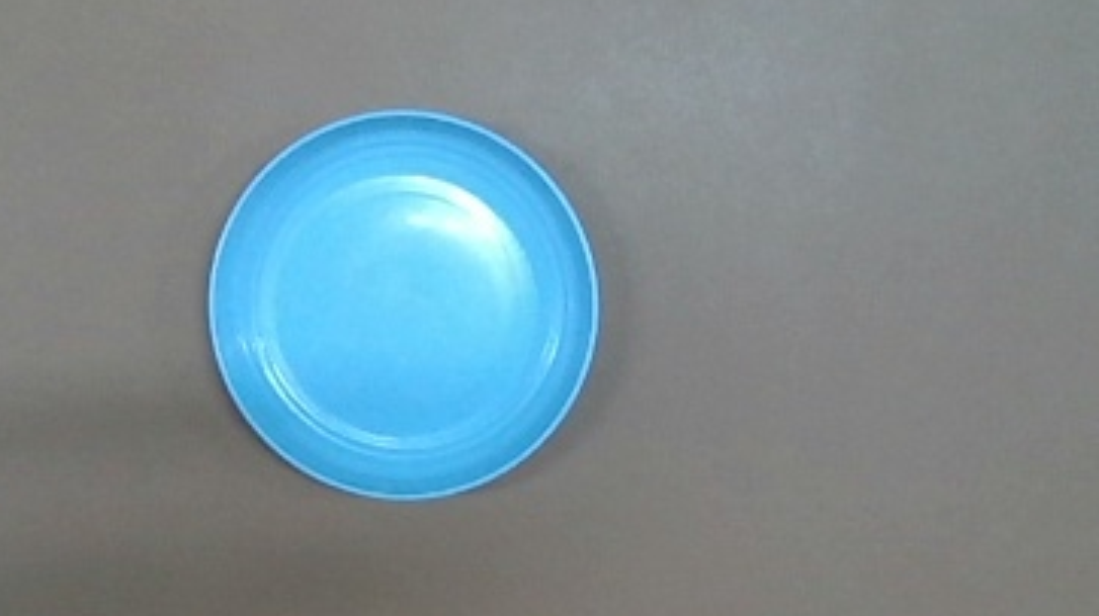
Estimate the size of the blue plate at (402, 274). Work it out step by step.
Real size ≈ 19.5 cm
Edge pixels: (403, 113), (403, 499)
Size in pixels = 499 - 113 = 386 px
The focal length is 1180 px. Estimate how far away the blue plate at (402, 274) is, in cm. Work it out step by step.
Depth = focal length * real size / size in pixels = 1180 * 19.5 / 386 = 59.6 cm
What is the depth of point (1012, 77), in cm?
58.6
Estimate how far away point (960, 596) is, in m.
0.636
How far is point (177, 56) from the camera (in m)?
0.597
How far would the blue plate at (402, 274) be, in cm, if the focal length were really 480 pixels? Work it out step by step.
Depth = focal length * real size / size in pixels = 480 * 19.5 / 386 = 24.2 cm
